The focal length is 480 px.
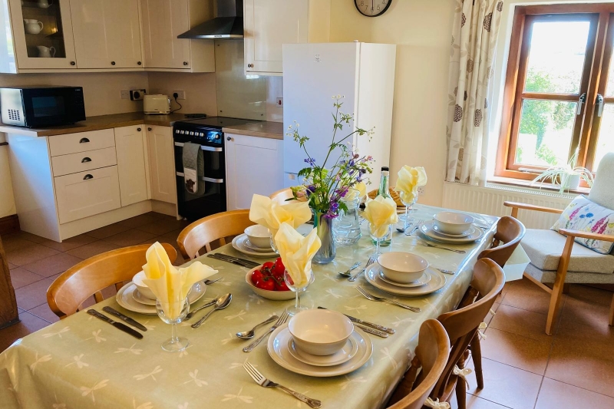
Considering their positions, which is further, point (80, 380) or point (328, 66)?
point (328, 66)

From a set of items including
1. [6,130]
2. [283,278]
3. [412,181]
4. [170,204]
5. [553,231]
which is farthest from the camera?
[170,204]

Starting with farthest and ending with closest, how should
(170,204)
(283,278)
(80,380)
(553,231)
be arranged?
(170,204) > (553,231) > (283,278) > (80,380)

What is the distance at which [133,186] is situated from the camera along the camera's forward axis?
4504 millimetres

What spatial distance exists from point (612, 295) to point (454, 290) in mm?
2096

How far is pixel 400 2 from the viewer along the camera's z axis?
144 inches

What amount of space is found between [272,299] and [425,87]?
2759mm

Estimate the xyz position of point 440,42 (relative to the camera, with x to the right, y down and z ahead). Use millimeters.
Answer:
(1000, -1216, 3570)

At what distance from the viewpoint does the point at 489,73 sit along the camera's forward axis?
132 inches

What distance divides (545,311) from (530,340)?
15.5 inches

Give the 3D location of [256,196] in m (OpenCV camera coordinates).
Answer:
(-0.16, -0.03, 1.47)

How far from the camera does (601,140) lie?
339 cm

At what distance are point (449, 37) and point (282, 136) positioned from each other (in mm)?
1447

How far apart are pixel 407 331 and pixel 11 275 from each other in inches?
123

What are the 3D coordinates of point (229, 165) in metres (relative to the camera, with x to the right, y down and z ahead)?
(-0.66, -0.34, 4.07)

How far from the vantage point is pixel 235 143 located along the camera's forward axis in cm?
398

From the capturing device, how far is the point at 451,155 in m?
3.61

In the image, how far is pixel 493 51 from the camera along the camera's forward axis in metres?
3.30

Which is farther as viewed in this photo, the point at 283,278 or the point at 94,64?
the point at 94,64

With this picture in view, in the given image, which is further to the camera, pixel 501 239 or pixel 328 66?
pixel 328 66

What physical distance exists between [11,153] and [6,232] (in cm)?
70

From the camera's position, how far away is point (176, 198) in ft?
14.7

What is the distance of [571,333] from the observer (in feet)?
8.89
